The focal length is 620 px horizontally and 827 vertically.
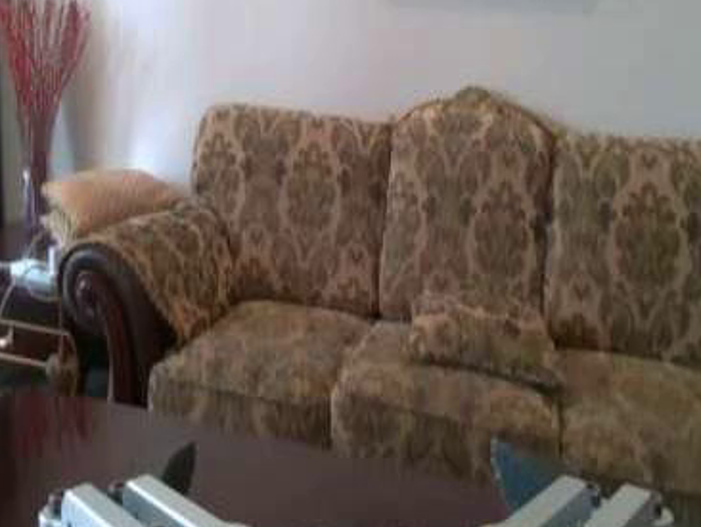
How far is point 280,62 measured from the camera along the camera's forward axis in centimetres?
251.2

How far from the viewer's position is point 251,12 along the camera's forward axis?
2.508 metres

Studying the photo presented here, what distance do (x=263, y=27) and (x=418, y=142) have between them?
0.793m

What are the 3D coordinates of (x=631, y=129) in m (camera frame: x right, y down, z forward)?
(1.000, -0.362, 2.279)

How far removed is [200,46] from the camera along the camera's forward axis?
8.444 feet

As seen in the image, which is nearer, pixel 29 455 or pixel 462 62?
pixel 29 455

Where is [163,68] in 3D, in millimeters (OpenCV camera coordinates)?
(-808, -634, 2623)

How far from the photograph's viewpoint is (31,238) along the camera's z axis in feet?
8.308

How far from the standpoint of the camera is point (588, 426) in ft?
5.136

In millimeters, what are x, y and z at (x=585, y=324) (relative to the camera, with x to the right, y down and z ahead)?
(745, 145, 2031)

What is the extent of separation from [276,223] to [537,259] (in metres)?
0.900

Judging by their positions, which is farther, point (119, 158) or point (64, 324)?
point (119, 158)

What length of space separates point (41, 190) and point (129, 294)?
1.133m

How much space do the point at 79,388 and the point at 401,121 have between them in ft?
4.176

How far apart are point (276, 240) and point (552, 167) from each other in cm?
96.1

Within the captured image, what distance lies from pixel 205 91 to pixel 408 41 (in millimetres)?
865

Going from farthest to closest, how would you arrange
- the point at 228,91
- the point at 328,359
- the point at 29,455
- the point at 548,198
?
the point at 228,91 → the point at 548,198 → the point at 328,359 → the point at 29,455

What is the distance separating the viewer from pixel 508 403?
1589 mm

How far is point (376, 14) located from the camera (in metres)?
2.408

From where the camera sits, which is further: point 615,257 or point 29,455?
point 615,257

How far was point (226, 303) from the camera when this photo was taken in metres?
2.205

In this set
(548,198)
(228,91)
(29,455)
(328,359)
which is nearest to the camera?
(29,455)

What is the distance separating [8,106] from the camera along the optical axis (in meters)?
2.802
